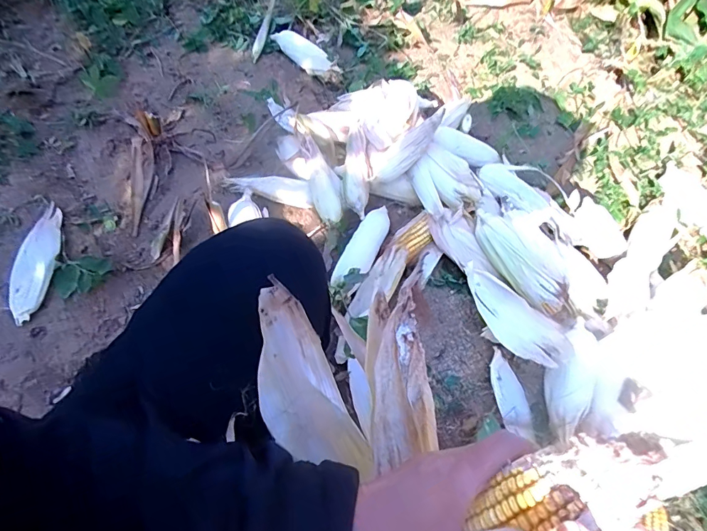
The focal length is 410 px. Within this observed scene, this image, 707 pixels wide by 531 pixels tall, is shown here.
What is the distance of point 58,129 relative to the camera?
2.925 feet

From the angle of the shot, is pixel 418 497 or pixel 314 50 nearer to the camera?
pixel 418 497

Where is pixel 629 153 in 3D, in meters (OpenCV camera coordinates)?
(0.707, -0.287, 1.061)

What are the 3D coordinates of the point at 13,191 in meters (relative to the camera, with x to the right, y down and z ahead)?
(-0.653, -0.141, 0.796)

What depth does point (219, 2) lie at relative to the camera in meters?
1.14

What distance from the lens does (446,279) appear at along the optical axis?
0.80 m

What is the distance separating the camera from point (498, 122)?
1.08m

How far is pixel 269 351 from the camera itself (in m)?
0.30

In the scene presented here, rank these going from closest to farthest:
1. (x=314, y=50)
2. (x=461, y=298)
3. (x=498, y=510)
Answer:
1. (x=498, y=510)
2. (x=461, y=298)
3. (x=314, y=50)

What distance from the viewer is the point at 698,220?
935 millimetres

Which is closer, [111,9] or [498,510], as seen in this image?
[498,510]

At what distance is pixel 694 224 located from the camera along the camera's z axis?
93.6cm

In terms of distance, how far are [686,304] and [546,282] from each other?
27.4 cm

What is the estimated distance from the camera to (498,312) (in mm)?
717

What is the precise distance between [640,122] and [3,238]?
143.9 cm

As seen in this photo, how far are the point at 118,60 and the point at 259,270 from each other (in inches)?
37.53

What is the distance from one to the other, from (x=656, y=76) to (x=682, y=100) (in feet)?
0.31

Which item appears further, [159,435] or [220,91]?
[220,91]

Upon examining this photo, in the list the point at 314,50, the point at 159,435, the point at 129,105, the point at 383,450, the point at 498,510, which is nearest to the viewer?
the point at 498,510

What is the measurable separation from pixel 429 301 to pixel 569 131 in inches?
26.22

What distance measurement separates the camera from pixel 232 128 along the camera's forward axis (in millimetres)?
946

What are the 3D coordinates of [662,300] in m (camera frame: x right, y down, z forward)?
(0.564, 0.063, 0.757)

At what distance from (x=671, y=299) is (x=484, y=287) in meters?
0.34
